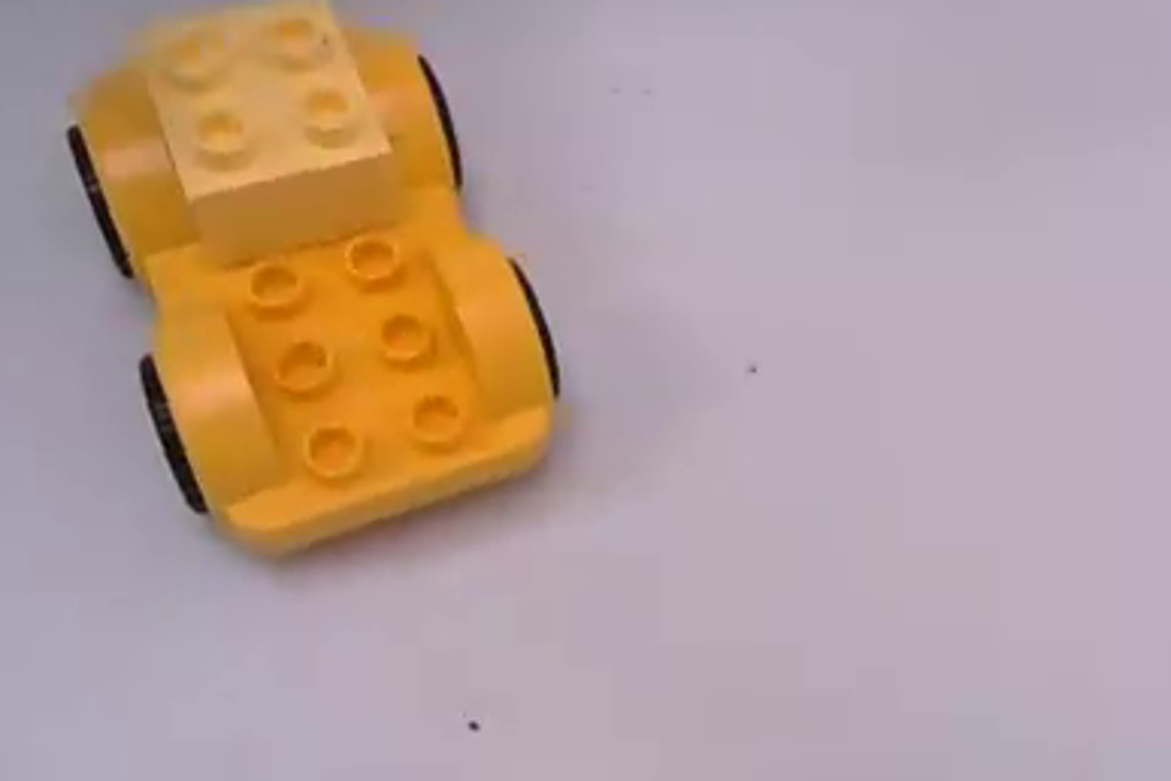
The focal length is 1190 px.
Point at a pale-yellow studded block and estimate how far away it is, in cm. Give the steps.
Location: (282, 155)
Endpoints: (236, 11), (309, 242)
Size in the image = sqrt((309 - 236)^2 + (242 - 11)^2) = 242 px
Actual size ≈ 3.9 cm
Depth = focal length * actual size / size in the image = 1190 * 3.9 / 242 = 19.2 cm
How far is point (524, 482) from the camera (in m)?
0.208
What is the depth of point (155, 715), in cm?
18.0
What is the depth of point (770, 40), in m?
0.266
